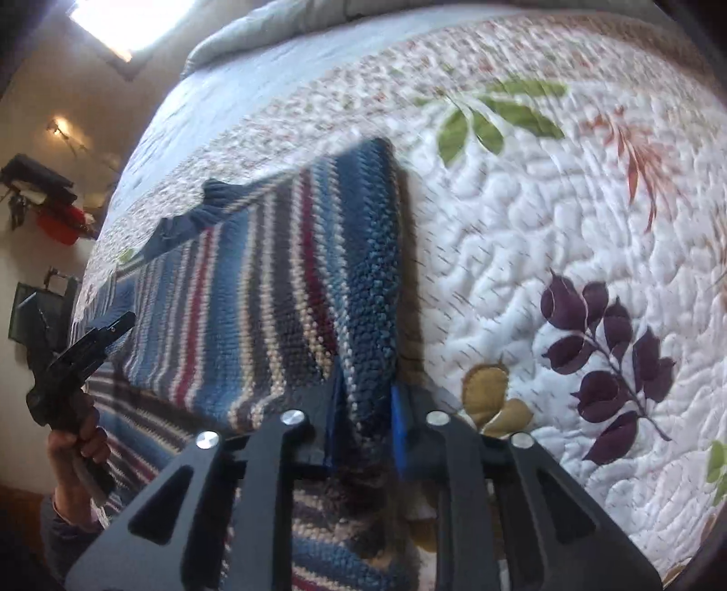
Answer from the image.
nearer the camera, the floral quilt at (545, 227) or the sweater at (255, 296): floral quilt
the surface at (418, 274) ↔ the floral quilt at (545, 227) distance (centimetres): 7.1
the surface at (440, 303) camera range (centimetres): 12.9
depth excess of the surface at (134, 378) over the surface at (418, 274) (centimetres): 4.9
straight-line distance the sweater at (255, 296) to the surface at (550, 457) (centimetres): 16.5
lens-to-surface at (281, 338) distance (centimetres): 14.3
